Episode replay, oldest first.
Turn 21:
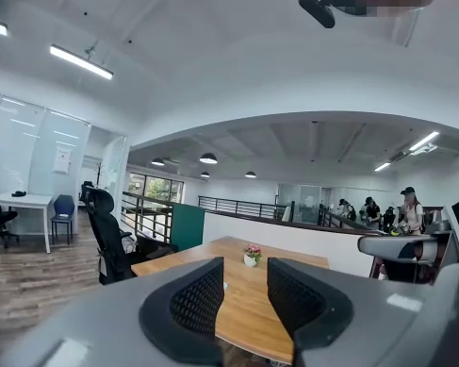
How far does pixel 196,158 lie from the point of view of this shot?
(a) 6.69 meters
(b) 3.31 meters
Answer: a
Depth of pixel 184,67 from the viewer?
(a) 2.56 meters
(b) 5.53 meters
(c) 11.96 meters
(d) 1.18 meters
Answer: a
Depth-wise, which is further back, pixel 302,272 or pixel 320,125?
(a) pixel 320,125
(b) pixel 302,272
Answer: a
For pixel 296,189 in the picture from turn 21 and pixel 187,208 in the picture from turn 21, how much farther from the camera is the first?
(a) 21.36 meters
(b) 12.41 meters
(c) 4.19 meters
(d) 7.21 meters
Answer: c
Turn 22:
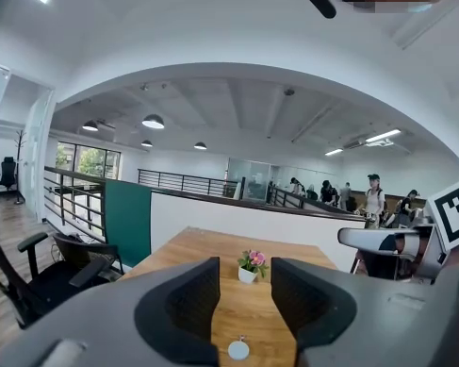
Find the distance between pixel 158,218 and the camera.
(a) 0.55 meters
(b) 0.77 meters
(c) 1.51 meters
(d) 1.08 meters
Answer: d
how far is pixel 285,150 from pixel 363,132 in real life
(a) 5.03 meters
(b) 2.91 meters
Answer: b
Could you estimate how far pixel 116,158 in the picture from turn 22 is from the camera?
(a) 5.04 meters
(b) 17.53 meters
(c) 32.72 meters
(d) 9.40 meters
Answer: a
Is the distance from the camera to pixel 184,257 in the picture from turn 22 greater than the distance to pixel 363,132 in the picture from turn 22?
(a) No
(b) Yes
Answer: a
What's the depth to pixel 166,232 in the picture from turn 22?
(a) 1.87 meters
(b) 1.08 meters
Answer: b
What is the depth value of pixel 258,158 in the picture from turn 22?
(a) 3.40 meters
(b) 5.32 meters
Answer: b
